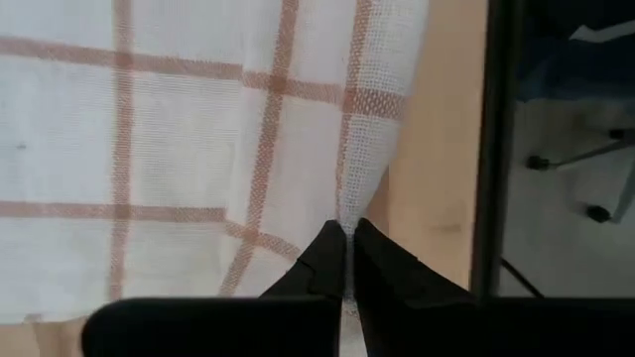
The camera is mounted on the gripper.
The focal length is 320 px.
What distance separates pixel [231, 203] from the camera? Answer in a sentence.
Answer: The camera sees pixel [231, 203] at a depth of 5.7 inches.
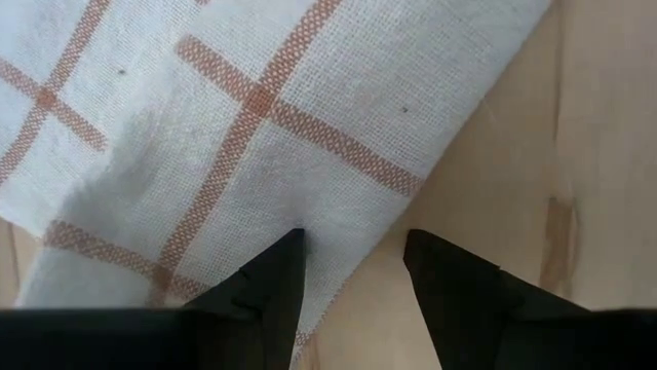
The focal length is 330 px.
What distance separates pixel [60, 177] from the camera? Answer in a sentence.
Answer: The camera sees pixel [60, 177] at a depth of 4.8 inches.
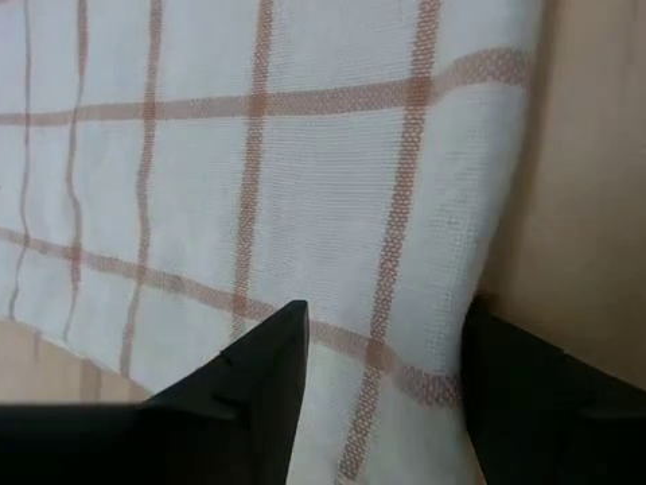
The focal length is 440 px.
What distance separates pixel [374, 175] from the camera? Answer in a sentence.
Answer: The camera sees pixel [374, 175] at a depth of 4.3 inches.
